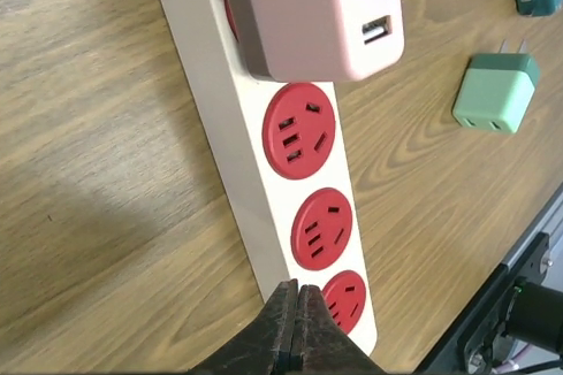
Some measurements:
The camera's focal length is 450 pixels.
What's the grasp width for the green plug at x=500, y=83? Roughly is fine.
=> Around 4 cm across.
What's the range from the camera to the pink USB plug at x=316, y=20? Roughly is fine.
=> Maybe 11 cm.
